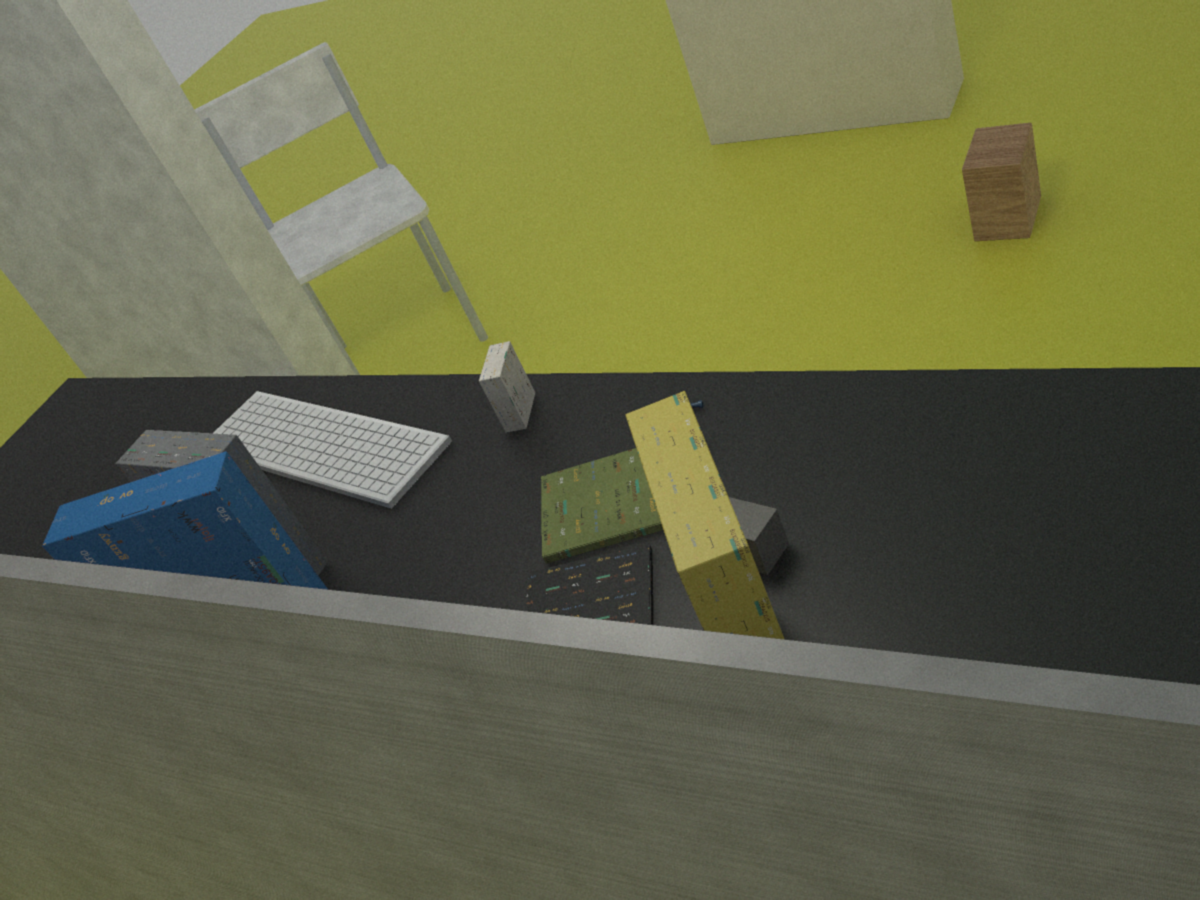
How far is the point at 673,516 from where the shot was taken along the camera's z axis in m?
0.926

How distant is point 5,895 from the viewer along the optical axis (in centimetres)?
186.1

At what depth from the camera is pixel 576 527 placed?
1387 mm

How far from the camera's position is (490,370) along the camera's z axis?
154.3cm

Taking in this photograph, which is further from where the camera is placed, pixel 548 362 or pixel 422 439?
pixel 548 362

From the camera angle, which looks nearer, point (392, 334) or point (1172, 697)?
point (1172, 697)

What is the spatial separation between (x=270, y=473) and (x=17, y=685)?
26.64 inches

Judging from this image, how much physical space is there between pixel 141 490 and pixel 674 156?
3.039 metres

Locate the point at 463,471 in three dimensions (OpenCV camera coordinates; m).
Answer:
(-0.178, 0.028, 1.561)

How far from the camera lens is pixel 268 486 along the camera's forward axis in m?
1.426

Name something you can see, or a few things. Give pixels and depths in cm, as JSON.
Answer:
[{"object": "box", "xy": [507, 386], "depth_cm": 154.5}]

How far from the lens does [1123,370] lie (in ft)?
4.230

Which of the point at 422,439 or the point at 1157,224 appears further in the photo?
the point at 1157,224

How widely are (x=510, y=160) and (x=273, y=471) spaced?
2.921m

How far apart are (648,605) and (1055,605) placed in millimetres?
402

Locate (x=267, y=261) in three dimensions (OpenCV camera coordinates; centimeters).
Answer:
(-76.4, -43.3, 275.1)

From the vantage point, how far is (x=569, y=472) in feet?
4.809

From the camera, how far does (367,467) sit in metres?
1.612
